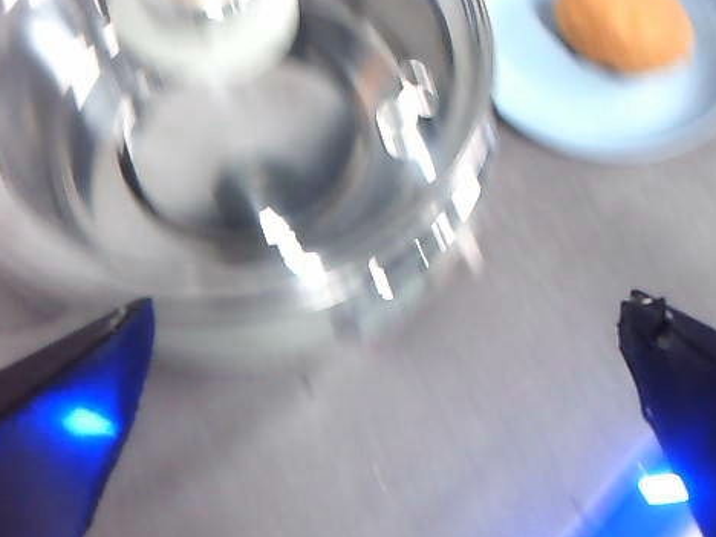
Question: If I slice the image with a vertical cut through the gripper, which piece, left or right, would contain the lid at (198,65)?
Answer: Left.

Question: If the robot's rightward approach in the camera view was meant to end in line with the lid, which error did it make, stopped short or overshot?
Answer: Overshot.

